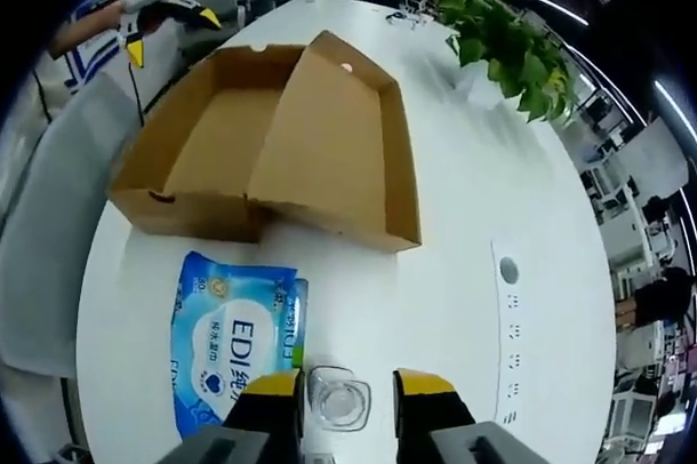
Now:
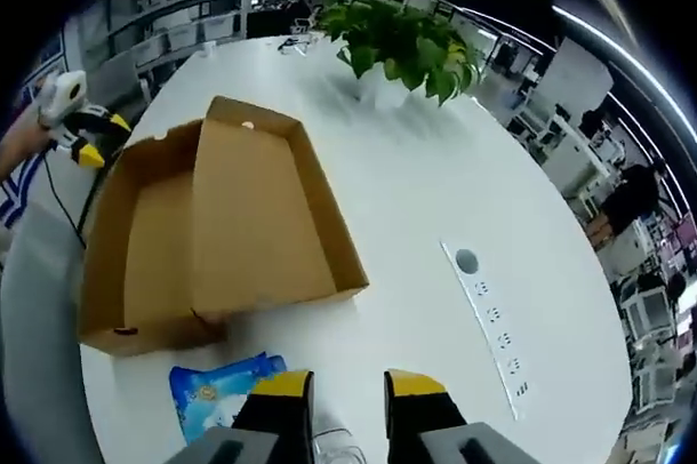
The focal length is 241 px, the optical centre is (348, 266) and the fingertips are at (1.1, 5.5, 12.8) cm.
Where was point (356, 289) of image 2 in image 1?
[405, 243]
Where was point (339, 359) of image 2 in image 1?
[362, 306]
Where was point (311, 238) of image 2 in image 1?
[377, 178]
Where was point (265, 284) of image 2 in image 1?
[322, 198]
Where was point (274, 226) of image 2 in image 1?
[347, 156]
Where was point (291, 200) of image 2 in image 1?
[369, 143]
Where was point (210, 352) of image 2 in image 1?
[236, 250]
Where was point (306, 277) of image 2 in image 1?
[362, 207]
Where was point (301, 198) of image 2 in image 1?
[378, 144]
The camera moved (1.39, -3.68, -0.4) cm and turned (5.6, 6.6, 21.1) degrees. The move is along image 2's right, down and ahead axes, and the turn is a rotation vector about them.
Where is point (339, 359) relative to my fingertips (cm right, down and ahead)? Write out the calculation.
Same point in image 1: (362, 306)
Lens distortion: too large to triangulate
Depth by eye ≈ 23.9 cm
Right of the camera ≈ -0.9 cm
Down from the camera ≈ 9.7 cm
Offset = (right, down, depth) - fingertips = (-0.9, 9.7, 23.9) - (1.1, 5.5, 12.8) = (-2.0, 4.2, 11.1) cm
Between the fingers? no
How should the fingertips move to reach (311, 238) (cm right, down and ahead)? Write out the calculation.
Same point in image 1: (377, 178)
Lens distortion: too large to triangulate
Depth by eye ≈ 27.9 cm
Right of the camera = (x - centre x) · depth / focal length = (311 - 348) · 27.9 / 241 = -4.3 cm
Down from the camera = (y - centre y) · depth / focal length = (238 - 266) · 27.9 / 241 = -3.2 cm
Offset = (right, down, depth) - fingertips = (-4.3, -3.2, 27.9) - (1.1, 5.5, 12.8) = (-5.4, -8.7, 15.1) cm
Between the fingers? no
